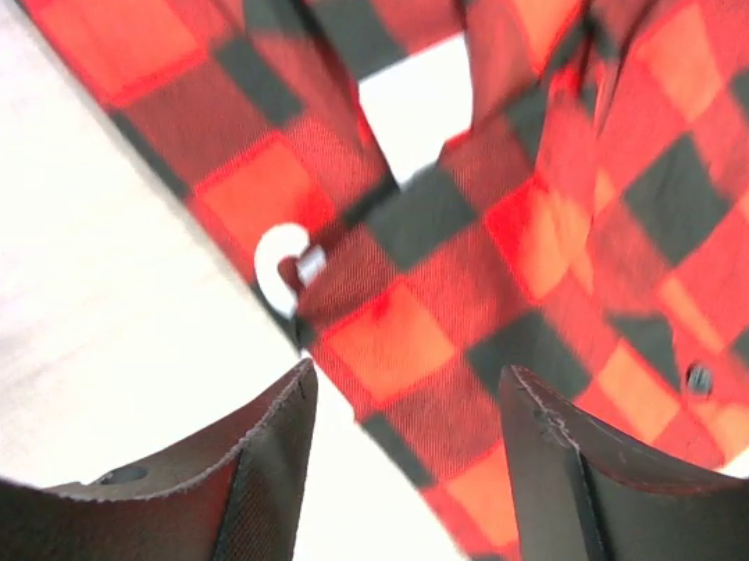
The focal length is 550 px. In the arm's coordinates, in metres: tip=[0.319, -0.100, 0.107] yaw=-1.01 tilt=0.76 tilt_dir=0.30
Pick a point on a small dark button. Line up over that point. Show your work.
Small dark button: at (698, 378)
Going straight down, the gripper lands at: (376, 328)
Gap right in the picture ≈ 0.129 m
Gap up in the picture ≈ -0.023 m
Picture right, in the arm's axes = (cos(yaw), sin(yaw)) = (cos(-1.01), sin(-1.01)) = (0.532, -0.847)
Picture up, in the arm's axes = (-sin(yaw), cos(yaw)) = (0.847, 0.532)
Move = gap right × picture right + gap up × picture up = 0.129 × (0.532, -0.847) + (-0.023) × (0.847, 0.532) = (0.049, -0.121) m
Goal = tip + move = (0.319, -0.100) + (0.049, -0.121) = (0.368, -0.221) m
Distance to move = √(0.049² + (-0.121)²) = 0.131 m
Lined up before the move (within 0.02 m)? 0.131 ≥ 0.02, so no
